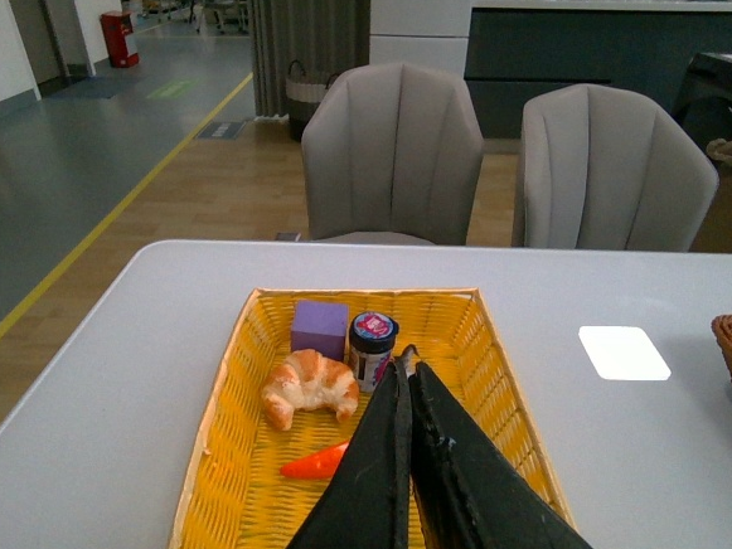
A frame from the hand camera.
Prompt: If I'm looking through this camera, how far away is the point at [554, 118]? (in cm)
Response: The point at [554, 118] sits about 110.7 centimetres away.

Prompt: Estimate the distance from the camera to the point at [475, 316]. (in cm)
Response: The point at [475, 316] sits about 58.9 centimetres away.

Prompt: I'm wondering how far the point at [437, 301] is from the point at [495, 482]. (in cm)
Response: They're about 54.4 centimetres apart.

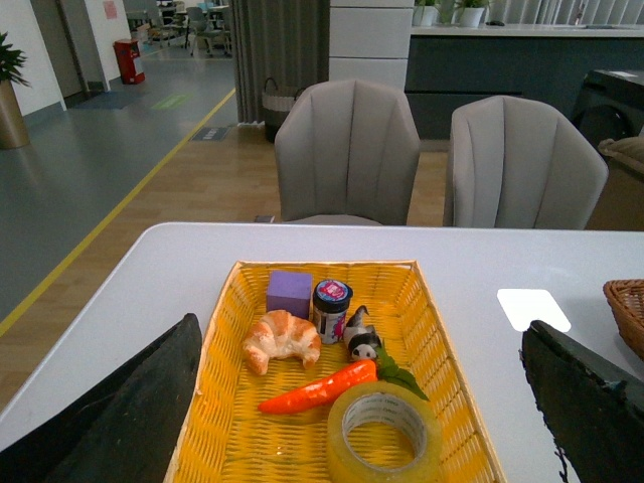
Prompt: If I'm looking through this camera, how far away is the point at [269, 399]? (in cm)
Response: The point at [269, 399] sits about 44.5 centimetres away.

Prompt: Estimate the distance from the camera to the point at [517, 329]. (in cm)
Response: The point at [517, 329] sits about 58.6 centimetres away.

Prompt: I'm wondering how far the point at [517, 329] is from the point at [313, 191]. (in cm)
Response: They're about 90.8 centimetres apart.

